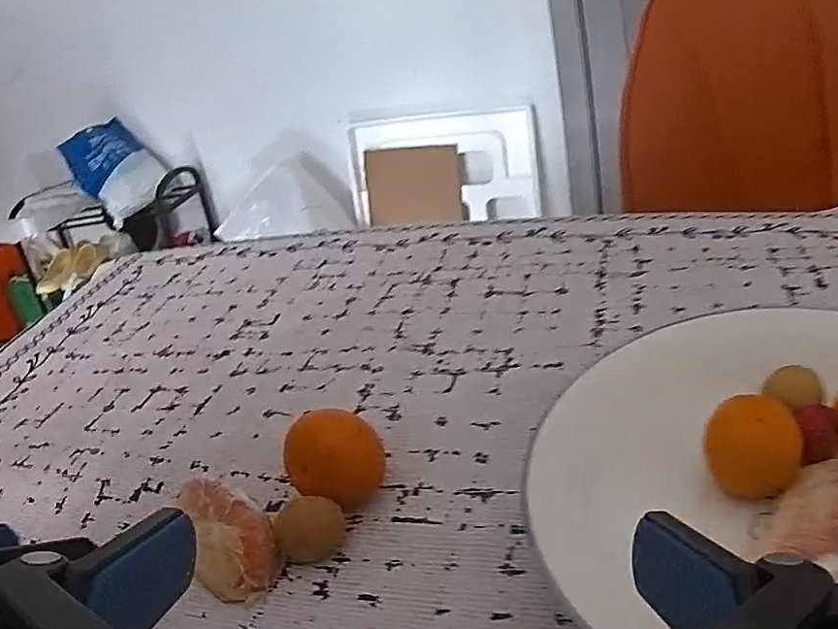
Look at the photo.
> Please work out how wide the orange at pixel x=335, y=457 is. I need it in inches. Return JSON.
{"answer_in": 1.7}
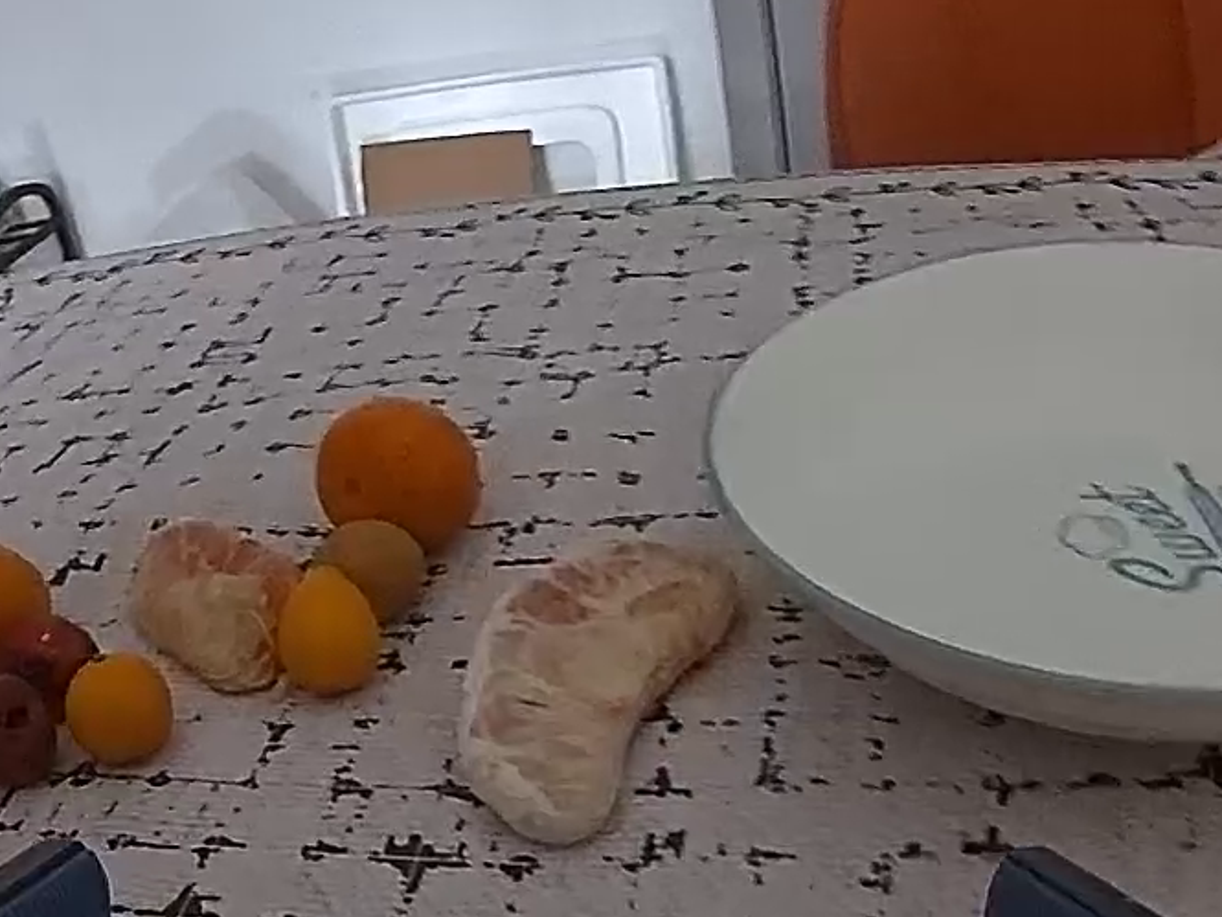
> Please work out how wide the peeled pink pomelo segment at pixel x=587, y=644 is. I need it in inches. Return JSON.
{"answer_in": 1.6}
